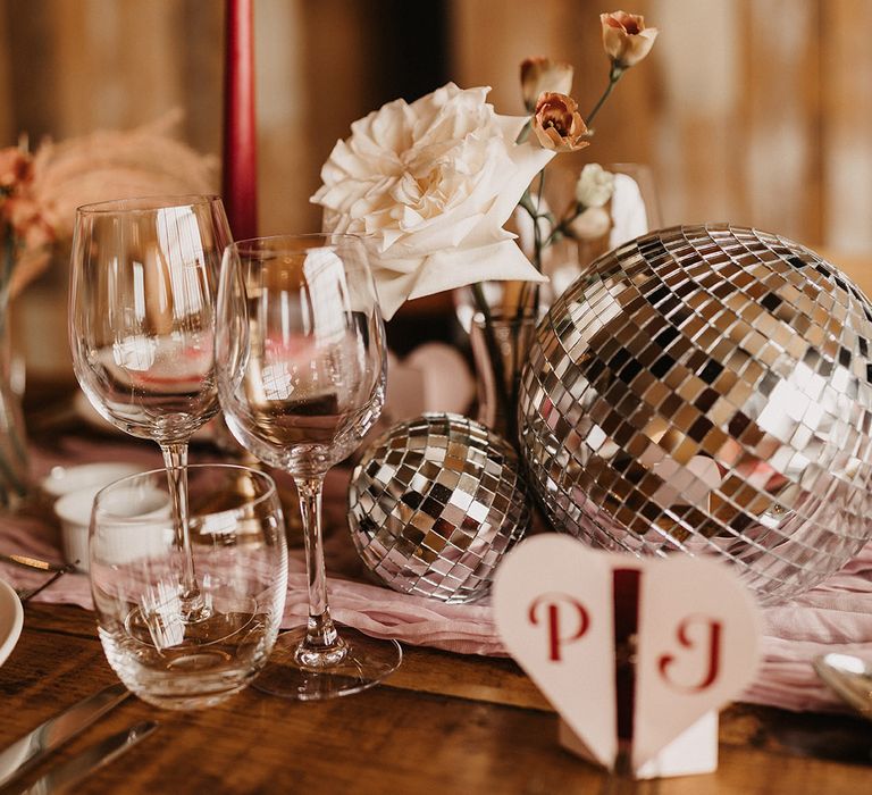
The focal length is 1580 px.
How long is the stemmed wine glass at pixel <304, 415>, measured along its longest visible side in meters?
0.201
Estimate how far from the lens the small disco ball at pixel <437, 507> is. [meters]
0.744
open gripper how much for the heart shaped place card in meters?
0.102
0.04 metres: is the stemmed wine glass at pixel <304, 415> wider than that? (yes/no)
yes
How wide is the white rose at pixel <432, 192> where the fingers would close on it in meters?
0.111
